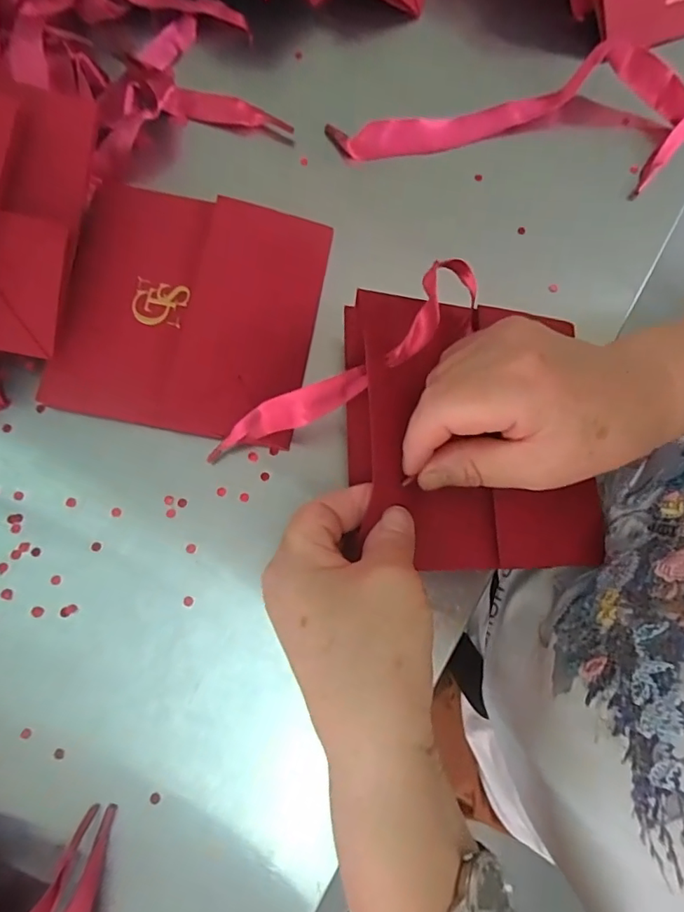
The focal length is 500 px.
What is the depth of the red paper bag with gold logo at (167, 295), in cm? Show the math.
Opposite edges: (68, 289), (312, 339)
Physical size ≈ 14.2 cm
Size in pixels = √((312 − 68)² + (339 − 289)²) = 249 px
Distance = focal length × physical size / size in pixels = 500 × 14.2 / 249 = 28.5 cm
